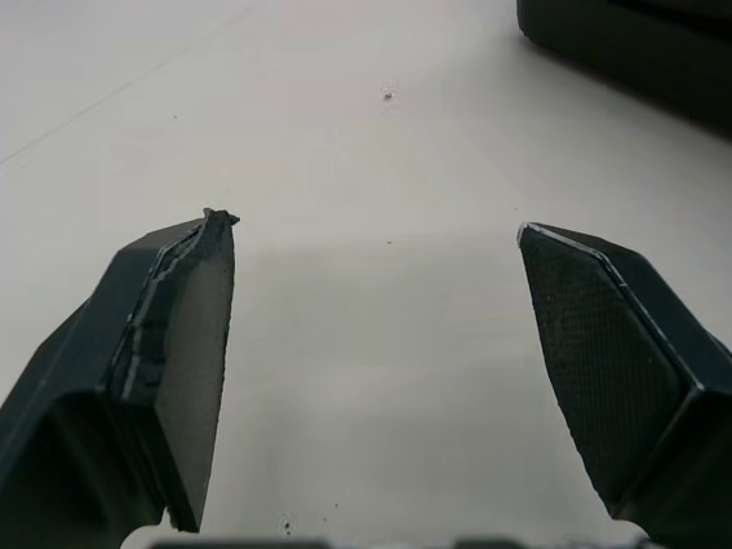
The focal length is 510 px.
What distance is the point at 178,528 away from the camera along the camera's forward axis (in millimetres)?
68

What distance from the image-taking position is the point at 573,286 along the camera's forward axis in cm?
7.9

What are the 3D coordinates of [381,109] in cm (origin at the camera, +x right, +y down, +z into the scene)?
(0.6, -6.0, 18.4)

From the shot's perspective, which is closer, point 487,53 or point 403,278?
point 403,278

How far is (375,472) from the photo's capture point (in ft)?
0.34

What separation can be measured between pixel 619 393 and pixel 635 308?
0.01 meters

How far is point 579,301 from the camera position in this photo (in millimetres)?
77

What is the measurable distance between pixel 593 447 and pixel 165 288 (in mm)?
64

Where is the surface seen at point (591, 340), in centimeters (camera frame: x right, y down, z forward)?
(3.3, 0.9, 7.4)

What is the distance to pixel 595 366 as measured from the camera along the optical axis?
7.3cm

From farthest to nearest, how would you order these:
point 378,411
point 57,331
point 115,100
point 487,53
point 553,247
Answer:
point 115,100 > point 487,53 > point 378,411 > point 553,247 > point 57,331

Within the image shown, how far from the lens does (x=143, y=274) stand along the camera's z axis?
6.6cm

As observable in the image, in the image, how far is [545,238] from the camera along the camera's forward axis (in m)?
0.09

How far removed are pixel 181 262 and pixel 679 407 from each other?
0.211ft

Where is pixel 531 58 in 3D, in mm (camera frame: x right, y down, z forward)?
(60, -79, 183)

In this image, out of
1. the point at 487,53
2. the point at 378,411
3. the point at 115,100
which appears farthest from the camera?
the point at 115,100

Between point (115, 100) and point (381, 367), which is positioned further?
point (115, 100)

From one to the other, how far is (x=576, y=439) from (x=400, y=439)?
0.04 m

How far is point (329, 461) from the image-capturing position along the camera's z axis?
0.10 m

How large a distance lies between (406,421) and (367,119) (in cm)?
11.5

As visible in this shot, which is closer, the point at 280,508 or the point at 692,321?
the point at 692,321

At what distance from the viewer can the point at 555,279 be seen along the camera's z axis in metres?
0.09

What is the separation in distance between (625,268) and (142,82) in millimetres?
260
